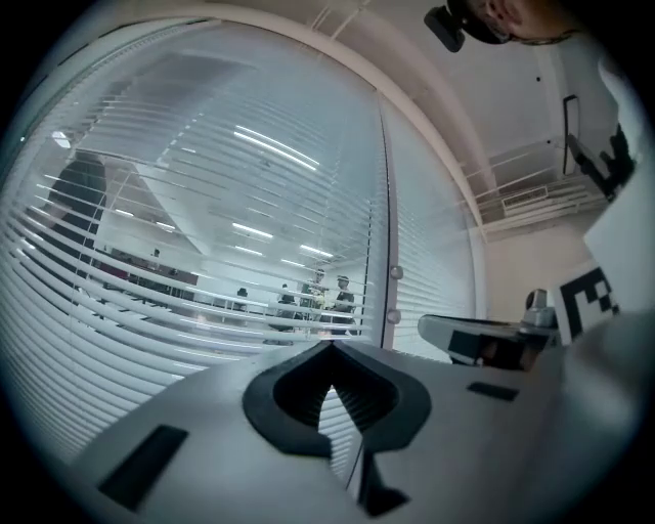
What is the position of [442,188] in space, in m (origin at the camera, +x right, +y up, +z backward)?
(0.731, 0.478, -0.809)

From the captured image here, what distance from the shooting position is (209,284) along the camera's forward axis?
0.187 m

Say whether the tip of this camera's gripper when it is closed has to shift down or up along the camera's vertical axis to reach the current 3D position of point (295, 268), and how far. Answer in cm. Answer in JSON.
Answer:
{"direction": "up", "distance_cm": 4.3}

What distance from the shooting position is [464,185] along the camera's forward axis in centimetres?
134.3

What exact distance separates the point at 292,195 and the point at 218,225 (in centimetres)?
14.1

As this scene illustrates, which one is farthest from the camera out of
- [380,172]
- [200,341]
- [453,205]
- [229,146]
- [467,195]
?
[467,195]

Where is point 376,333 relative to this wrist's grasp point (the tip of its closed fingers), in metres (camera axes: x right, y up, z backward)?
(0.093, -0.099, -0.199)

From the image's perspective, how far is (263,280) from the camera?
231mm

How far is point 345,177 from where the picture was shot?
349 millimetres

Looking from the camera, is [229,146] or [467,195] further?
[467,195]

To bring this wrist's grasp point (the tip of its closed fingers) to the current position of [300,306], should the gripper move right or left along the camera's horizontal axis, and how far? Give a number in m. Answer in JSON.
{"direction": "left", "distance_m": 0.057}

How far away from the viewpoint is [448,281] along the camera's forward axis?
1.985 feet

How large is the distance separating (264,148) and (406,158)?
2.039ft

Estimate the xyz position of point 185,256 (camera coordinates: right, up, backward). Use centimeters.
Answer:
(-20.3, 0.9, -17.3)

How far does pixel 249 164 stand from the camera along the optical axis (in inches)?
9.32

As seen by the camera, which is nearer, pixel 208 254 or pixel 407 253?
pixel 208 254

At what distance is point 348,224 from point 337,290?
145 millimetres

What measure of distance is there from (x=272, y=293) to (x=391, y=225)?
0.321 metres

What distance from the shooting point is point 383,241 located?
0.366m

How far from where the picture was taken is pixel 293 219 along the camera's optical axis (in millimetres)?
272

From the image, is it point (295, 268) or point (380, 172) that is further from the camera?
point (380, 172)

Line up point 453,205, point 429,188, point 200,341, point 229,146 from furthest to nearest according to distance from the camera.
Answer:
point 453,205, point 429,188, point 229,146, point 200,341

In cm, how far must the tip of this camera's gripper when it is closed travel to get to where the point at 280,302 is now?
15.6

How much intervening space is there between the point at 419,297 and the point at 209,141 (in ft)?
2.134

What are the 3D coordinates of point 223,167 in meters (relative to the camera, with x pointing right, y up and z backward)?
(-0.184, 0.166, -0.213)

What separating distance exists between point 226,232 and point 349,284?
0.240 m

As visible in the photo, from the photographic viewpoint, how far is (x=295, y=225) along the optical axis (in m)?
0.272
